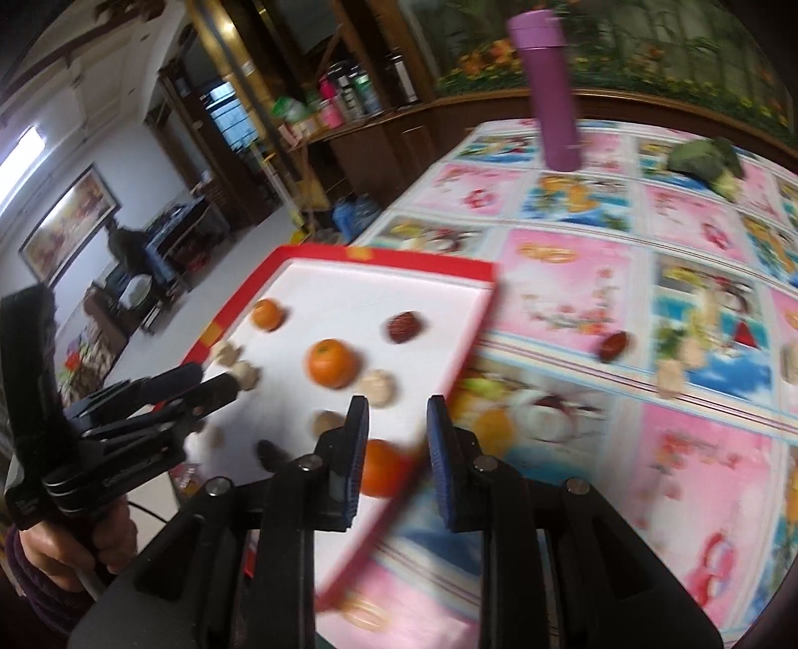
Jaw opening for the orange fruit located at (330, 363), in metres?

0.037

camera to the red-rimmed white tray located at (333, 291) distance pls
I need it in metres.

0.297

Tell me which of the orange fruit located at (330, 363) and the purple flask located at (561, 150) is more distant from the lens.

purple flask

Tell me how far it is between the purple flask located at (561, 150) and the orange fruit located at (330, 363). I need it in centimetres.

38.1

